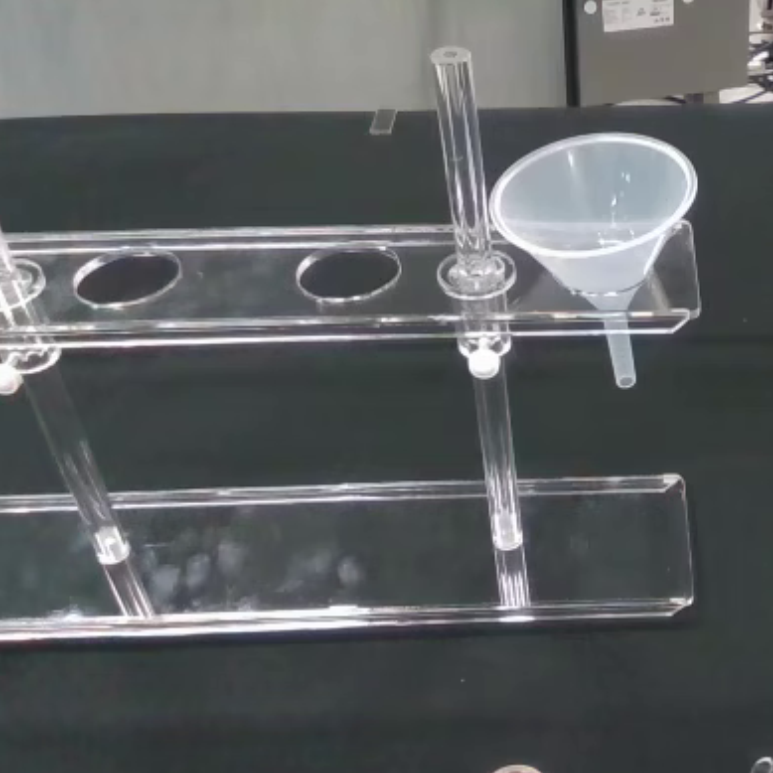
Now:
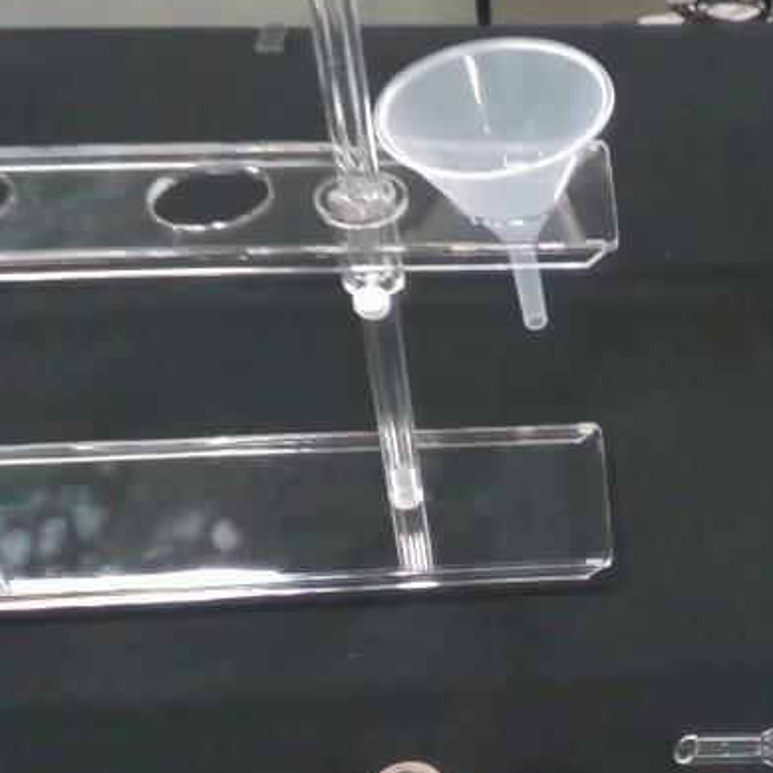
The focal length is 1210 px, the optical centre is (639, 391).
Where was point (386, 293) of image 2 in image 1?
[496, 355]
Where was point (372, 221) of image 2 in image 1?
[485, 293]
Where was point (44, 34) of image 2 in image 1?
[182, 121]
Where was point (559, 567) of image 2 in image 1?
[645, 605]
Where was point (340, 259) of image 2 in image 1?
[457, 326]
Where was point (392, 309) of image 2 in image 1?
[500, 369]
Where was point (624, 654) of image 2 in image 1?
[705, 684]
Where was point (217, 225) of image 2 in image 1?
[355, 297]
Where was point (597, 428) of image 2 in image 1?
[680, 479]
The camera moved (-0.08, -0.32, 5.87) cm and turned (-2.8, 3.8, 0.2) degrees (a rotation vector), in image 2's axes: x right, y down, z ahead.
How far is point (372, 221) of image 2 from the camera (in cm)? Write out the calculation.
In image 1: (485, 293)
Lens distortion: small
With the camera's turn undone = (485, 293) rotated by (2.8, -3.8, -0.2) degrees = (401, 232)
Parallax in x = 401 - 372 = 29 px
Pixels from centre = 401 - 639 = -238 px
Depth = (focal length × move right - pixels from centre × move ahead) / parallax = (1210 × (-0.08) - (-238) × 5.87) / 29 = (-96.8 - (-1397.06)) / 29 = 1300.26 / 29 = 44.8 cm
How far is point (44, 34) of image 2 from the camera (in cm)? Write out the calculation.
In image 1: (182, 121)
Lens distortion: too large to triangulate
Depth by eye ≈ 92.6 cm
